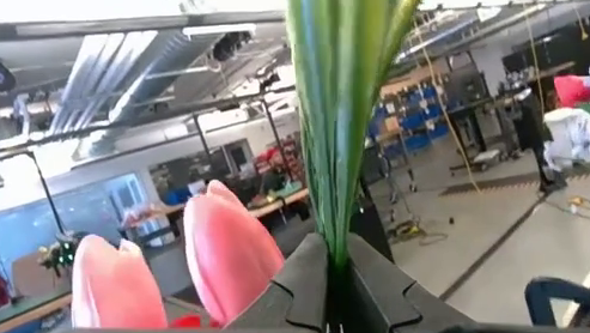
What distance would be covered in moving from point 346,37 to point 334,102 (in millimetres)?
15

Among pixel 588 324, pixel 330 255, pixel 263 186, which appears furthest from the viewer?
pixel 263 186

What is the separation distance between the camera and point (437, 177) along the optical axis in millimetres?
5394

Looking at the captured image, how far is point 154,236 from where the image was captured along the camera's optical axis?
475.9 centimetres

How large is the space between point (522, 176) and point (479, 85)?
1.25 metres

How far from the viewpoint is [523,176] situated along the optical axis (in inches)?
173.33

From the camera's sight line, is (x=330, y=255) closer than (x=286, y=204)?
Yes

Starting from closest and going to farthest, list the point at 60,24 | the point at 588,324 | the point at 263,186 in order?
the point at 588,324 → the point at 60,24 → the point at 263,186

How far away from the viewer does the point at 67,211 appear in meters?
4.40

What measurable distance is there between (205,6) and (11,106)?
2.86 metres

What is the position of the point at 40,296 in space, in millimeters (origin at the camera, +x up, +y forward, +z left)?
(-819, 2393, 1606)

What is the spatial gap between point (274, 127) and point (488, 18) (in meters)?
2.91

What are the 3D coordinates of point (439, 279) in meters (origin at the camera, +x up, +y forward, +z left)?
(-0.809, 2.715, -1.035)

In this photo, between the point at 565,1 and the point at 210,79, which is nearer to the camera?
the point at 565,1

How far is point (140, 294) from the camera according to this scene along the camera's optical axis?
0.15m

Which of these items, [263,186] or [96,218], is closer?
[263,186]

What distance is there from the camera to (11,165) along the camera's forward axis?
420.3cm

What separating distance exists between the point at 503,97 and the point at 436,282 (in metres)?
3.01

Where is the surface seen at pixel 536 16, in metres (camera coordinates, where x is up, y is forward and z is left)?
(1.674, 4.357, -2.701)

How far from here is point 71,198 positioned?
4.46 m

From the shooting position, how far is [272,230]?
3.44 m

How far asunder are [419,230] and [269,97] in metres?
2.50

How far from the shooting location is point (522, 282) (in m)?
2.27
